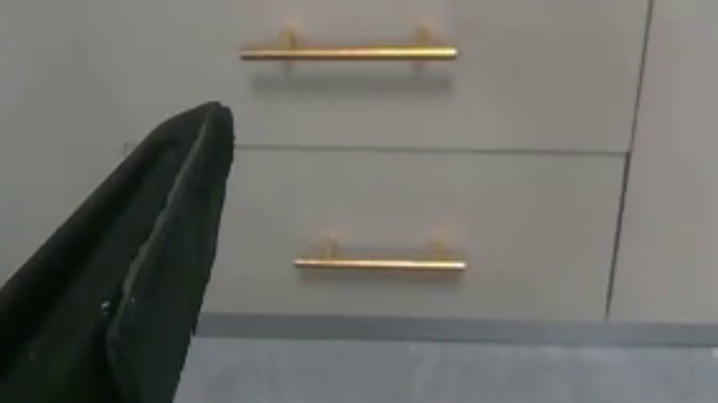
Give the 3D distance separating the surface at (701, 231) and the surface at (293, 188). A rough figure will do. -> 37 cm.
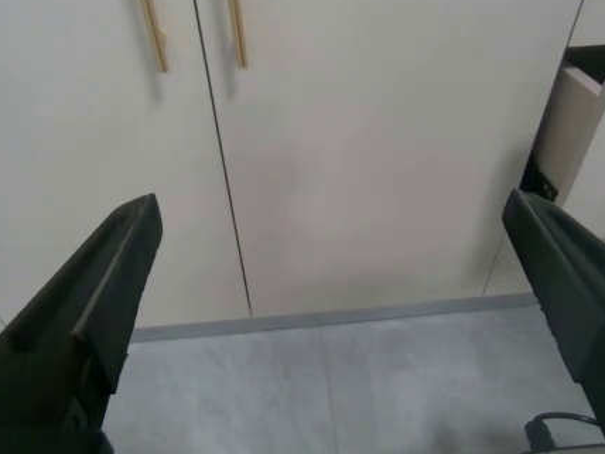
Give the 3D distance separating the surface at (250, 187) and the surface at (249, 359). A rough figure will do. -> 37 cm.
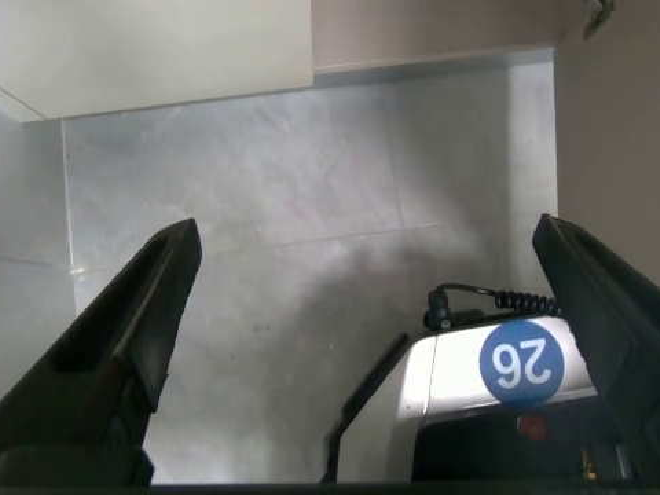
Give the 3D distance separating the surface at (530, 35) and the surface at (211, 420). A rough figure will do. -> 75 cm.
